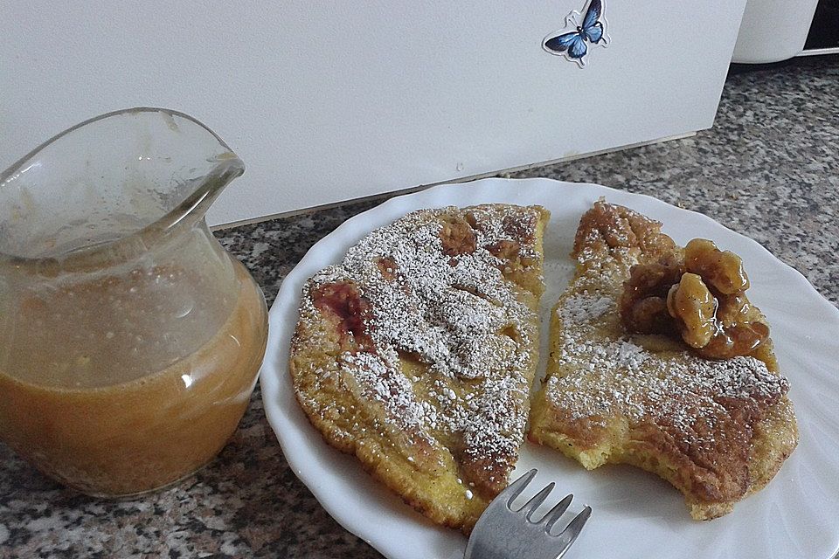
How wide is the pancake half near (426,354) where the fingers would close on it? (Unit: m)

0.072 m

